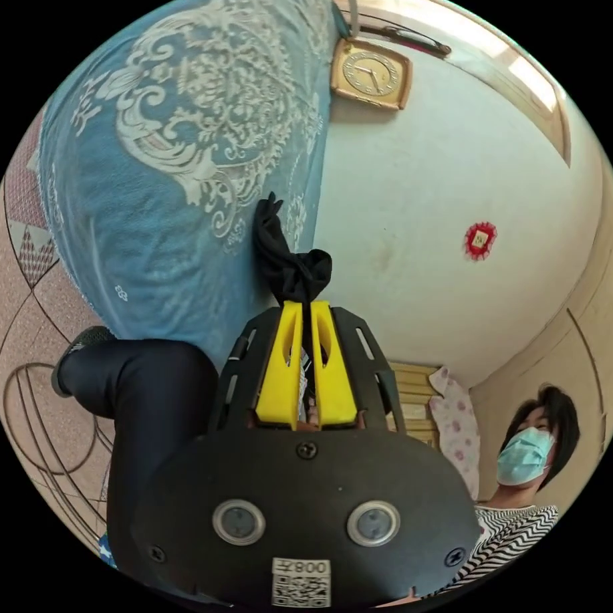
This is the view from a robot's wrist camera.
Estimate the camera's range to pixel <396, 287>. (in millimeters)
1245 millimeters from the camera.
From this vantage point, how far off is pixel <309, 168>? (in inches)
It's 23.1 inches away.
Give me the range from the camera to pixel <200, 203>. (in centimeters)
It's roughly 16.3 centimeters from the lens.
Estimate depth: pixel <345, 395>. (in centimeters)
6.8 centimeters, roughly.
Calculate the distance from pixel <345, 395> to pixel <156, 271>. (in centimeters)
Looks like 18.3 centimeters.
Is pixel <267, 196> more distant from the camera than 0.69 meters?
no
